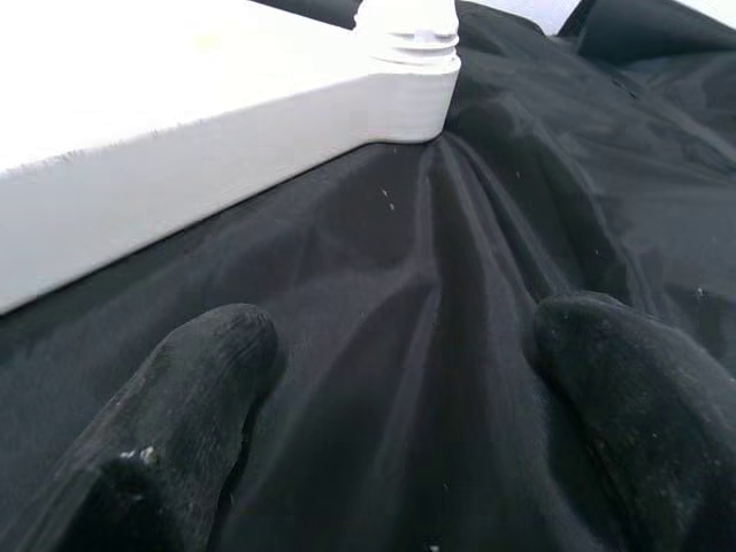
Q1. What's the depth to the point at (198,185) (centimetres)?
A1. 13

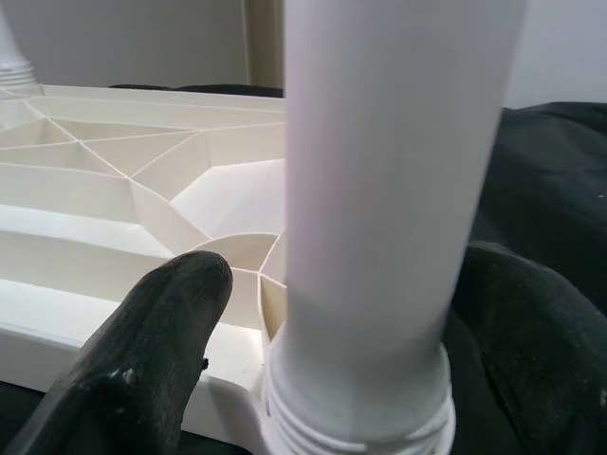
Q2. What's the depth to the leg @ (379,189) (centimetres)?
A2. 6

